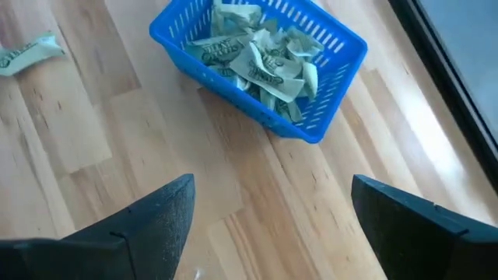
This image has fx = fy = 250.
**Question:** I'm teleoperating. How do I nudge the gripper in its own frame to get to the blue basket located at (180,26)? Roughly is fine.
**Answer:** Left by 7 centimetres; up by 7 centimetres; forward by 13 centimetres.

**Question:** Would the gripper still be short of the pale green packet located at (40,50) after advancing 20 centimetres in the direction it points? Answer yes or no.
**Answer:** No.

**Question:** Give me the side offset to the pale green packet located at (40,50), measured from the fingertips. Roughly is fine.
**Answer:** Left by 19 centimetres.

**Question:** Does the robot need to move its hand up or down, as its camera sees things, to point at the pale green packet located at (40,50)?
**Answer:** Up.

